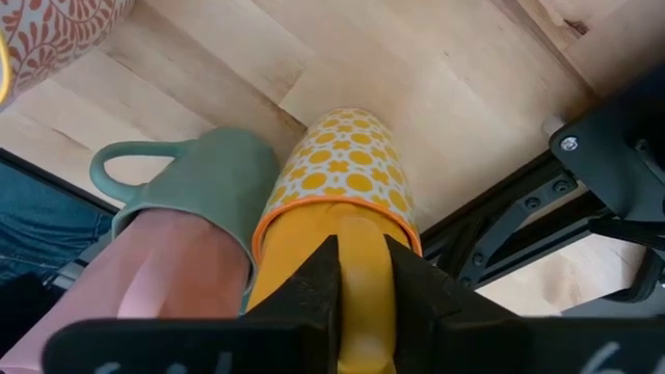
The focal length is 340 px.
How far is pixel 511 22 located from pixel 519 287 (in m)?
0.25

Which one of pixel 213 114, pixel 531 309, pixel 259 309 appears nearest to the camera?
pixel 259 309

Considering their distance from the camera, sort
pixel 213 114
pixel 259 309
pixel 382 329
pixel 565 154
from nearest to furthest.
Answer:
pixel 259 309 → pixel 382 329 → pixel 565 154 → pixel 213 114

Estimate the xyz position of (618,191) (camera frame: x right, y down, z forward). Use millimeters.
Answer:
(188, 2, 216)

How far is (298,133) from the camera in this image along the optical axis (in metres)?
0.25

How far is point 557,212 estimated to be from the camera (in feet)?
0.82

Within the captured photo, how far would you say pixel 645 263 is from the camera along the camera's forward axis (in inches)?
11.03

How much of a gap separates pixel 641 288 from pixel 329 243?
34.0cm

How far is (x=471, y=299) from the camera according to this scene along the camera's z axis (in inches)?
2.53

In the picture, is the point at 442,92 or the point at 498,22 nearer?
the point at 498,22

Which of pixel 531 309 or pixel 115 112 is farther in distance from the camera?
pixel 531 309

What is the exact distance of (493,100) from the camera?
217mm

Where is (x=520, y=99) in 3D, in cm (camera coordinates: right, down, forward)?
(12.3, -5.8, 21.5)

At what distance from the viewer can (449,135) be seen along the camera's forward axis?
0.24 metres

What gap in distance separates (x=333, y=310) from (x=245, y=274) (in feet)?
0.43

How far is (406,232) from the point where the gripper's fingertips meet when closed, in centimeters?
4.6

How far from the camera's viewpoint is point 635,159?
20.2cm

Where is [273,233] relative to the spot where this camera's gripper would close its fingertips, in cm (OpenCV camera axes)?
(-3.5, 0.1, 3.6)

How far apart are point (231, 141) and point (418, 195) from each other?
0.15 metres

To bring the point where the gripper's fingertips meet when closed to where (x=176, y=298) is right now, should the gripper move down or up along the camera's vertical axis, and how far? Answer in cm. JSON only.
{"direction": "down", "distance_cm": 3.1}

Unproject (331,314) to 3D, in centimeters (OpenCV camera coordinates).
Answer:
(0.0, 2.4, 6.3)

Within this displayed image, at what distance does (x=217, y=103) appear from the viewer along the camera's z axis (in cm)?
24.0

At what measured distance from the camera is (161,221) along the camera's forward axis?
174 mm

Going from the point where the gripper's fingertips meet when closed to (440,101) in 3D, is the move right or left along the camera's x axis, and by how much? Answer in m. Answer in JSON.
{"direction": "right", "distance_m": 0.062}

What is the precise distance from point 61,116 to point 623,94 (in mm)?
383

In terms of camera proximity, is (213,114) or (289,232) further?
(213,114)

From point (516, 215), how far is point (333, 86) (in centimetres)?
15.5
